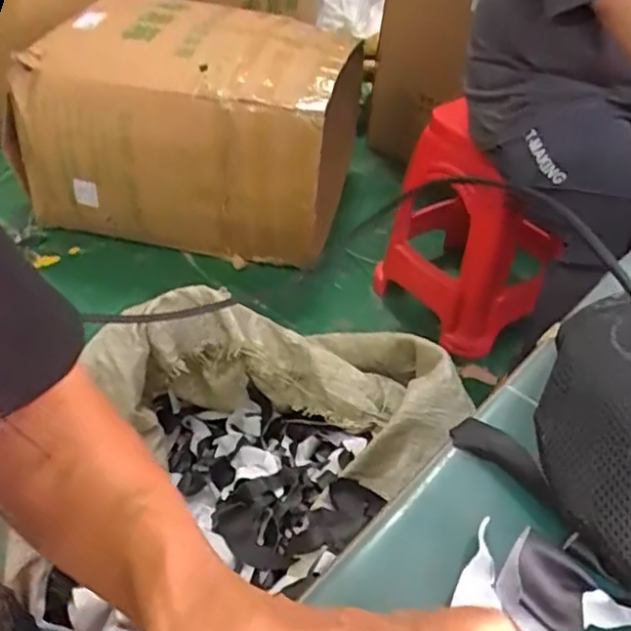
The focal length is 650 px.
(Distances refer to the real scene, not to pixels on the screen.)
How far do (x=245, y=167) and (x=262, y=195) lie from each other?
86mm

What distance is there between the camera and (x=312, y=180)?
1603mm

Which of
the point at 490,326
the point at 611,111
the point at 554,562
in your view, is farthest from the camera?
the point at 490,326

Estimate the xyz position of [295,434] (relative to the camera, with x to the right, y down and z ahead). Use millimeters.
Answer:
(-29, 172, 942)

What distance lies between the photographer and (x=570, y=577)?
0.329 meters

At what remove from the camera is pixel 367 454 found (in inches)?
29.72

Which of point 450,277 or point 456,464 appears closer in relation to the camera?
point 456,464

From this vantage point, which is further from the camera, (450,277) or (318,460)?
(450,277)

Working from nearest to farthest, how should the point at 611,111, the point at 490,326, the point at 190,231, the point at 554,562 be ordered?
the point at 554,562 < the point at 611,111 < the point at 490,326 < the point at 190,231

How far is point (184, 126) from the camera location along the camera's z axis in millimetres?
1600

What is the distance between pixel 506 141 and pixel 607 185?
232 mm

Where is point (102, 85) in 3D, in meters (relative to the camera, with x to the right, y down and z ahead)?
(-0.545, -0.587, 1.641)

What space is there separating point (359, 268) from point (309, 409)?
3.098ft

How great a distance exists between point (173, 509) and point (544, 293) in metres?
1.116

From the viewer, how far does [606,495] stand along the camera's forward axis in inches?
14.27

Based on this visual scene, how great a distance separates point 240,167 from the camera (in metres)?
1.655

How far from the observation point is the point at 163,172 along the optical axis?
1692mm

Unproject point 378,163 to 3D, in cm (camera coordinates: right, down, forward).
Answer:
(24.4, -58.9, 251.1)

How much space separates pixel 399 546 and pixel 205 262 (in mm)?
1578

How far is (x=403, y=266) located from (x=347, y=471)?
3.325 ft

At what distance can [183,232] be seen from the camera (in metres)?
1.802

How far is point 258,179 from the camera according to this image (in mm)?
1659
